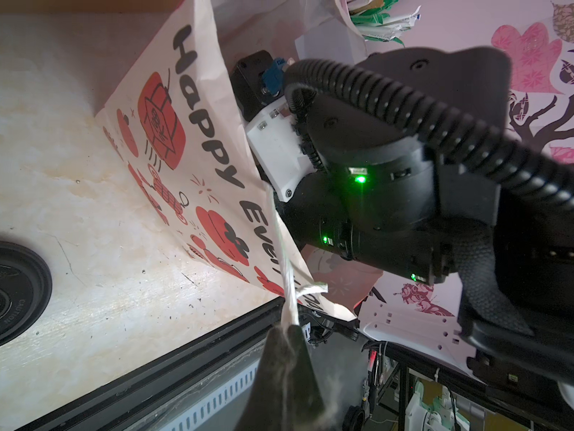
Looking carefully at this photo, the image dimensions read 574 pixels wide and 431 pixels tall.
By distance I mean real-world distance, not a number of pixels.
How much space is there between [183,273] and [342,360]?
1.890 feet

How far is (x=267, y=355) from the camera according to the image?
7.8 cm

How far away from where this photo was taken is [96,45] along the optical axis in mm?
256

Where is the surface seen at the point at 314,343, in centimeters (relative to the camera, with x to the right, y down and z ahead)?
(6.6, 29.0, 60.0)

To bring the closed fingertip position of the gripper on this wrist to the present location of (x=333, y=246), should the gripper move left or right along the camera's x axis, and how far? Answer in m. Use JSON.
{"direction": "right", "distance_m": 0.035}

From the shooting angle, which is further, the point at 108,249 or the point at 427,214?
the point at 108,249

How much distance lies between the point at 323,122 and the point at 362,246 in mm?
86

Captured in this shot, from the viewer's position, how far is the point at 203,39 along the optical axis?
0.085 m

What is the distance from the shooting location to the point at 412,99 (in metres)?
0.065

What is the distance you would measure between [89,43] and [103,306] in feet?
0.913

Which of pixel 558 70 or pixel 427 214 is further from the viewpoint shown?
pixel 558 70

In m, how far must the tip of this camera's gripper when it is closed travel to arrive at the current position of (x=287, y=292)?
0.022

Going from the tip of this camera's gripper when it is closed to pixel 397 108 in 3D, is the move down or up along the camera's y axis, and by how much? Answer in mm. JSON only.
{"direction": "up", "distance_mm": 75}

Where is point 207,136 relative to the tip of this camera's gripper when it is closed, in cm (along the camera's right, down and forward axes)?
(-3.3, -8.1, 1.2)

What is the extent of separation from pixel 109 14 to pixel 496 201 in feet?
1.277

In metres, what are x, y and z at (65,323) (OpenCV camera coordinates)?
(-0.242, 0.109, 0.262)

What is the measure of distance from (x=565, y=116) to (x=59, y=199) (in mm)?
869

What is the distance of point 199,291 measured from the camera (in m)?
0.375

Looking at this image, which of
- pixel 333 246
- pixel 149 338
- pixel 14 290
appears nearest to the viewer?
pixel 333 246

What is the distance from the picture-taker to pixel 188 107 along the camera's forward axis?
4.16 inches

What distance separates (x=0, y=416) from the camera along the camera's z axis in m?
0.235

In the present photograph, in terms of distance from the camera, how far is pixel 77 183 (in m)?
0.257

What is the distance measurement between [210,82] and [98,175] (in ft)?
0.844

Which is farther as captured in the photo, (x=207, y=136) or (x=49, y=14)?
(x=49, y=14)

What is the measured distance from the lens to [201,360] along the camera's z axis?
386mm

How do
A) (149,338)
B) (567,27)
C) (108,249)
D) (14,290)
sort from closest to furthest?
(14,290), (108,249), (149,338), (567,27)

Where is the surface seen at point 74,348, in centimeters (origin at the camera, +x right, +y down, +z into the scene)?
(-23.8, 13.8, 27.0)
